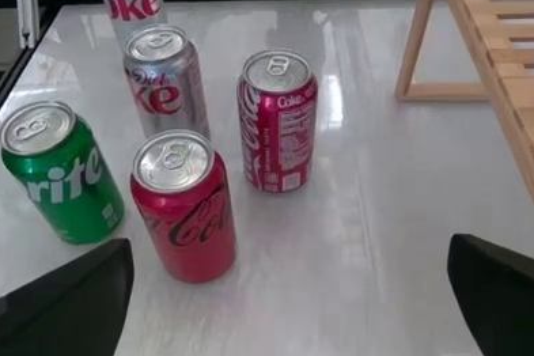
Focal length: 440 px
Input: Estimate the green can @ 52,155's real width, not how big it looks in the image.
Output: 6.3 centimetres
Input: Which object lies further away from the lens, the green can @ 52,155 or the silver can @ 161,57?
Output: the silver can
Input: how long is the green can @ 52,155
Output: 12.7 centimetres
